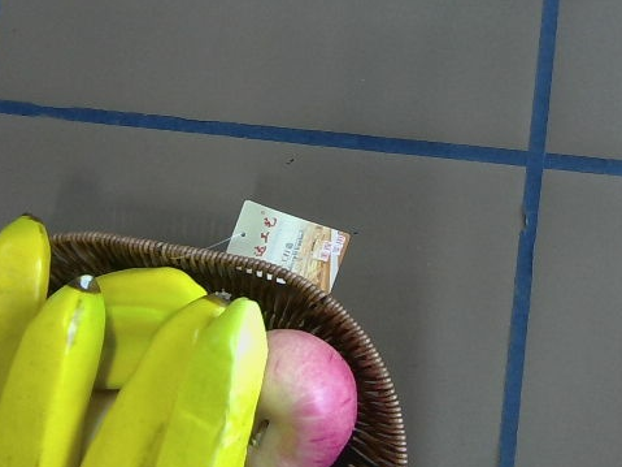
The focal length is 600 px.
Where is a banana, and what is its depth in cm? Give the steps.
Position in the image: (211, 423)
Opposite edges: (180, 386), (255, 405)
Size in pixels = sqrt((255 - 180)^2 + (405 - 386)^2) = 77 px
Real size ≈ 3.7 cm
Depth = focal length * real size / size in pixels = 600 * 3.7 / 77 = 28.8 cm
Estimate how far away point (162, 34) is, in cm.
42.5
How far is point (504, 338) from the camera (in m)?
0.38
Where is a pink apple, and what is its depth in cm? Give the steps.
Position in the image: (305, 414)
Opposite edges: (259, 404), (355, 421)
Size in pixels = sqrt((355 - 259)^2 + (421 - 404)^2) = 97 px
Real size ≈ 5.4 cm
Depth = focal length * real size / size in pixels = 600 * 5.4 / 97 = 33.4 cm
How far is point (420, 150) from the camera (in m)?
0.39
